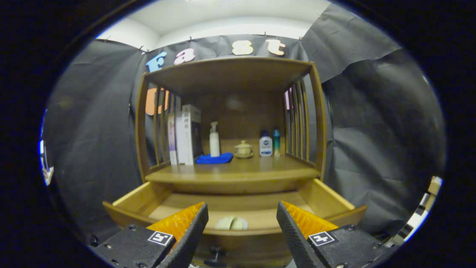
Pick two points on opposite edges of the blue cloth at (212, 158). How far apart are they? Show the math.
Physical span ≈ 15.6 cm
Edges: (196, 160), (232, 157)
Span in pixels = √((232 − 196)² + (160 − 157)²) = 36 px
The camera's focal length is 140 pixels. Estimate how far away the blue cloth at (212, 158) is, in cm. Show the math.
Depth = focal length × physical span ÷ span in pixels = 140 × 15.6 ÷ 36 = 60.7 cm
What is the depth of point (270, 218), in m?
0.341
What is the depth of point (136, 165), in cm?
101.3
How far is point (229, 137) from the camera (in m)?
0.688
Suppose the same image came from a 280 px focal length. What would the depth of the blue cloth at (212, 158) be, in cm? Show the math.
Depth = focal length × physical span ÷ span in pixels = 280 × 15.6 ÷ 36 = 121.3 cm
